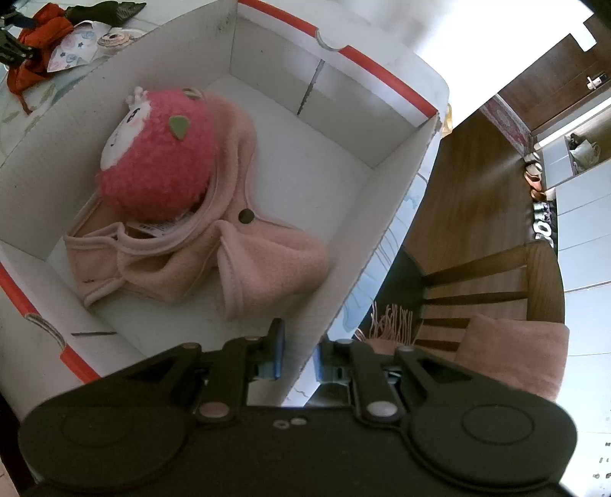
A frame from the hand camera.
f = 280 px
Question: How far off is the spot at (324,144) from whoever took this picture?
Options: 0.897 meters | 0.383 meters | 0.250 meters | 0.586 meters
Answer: 0.250 meters

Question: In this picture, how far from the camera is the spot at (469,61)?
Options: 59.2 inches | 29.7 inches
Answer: 29.7 inches

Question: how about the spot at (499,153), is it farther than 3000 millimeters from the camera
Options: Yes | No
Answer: No

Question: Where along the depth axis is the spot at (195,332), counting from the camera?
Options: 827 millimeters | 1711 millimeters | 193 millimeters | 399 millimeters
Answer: 193 millimeters

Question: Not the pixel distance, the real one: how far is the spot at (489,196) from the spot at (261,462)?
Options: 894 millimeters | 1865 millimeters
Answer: 1865 millimeters

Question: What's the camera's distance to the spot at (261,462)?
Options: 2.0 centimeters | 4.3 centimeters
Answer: 4.3 centimeters

